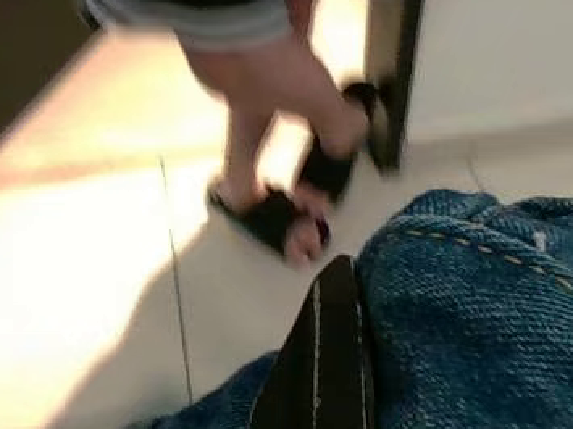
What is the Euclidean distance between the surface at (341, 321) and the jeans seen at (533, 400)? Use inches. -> About 1.1 in.
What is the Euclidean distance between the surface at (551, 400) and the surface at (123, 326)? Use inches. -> About 38.8 in.
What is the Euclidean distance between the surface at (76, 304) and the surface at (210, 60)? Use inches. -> About 19.6 in.
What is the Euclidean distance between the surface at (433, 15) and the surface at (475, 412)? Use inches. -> About 38.1 in.
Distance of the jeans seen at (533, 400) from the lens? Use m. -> About 0.076 m.
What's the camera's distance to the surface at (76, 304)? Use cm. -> About 103.7 cm.
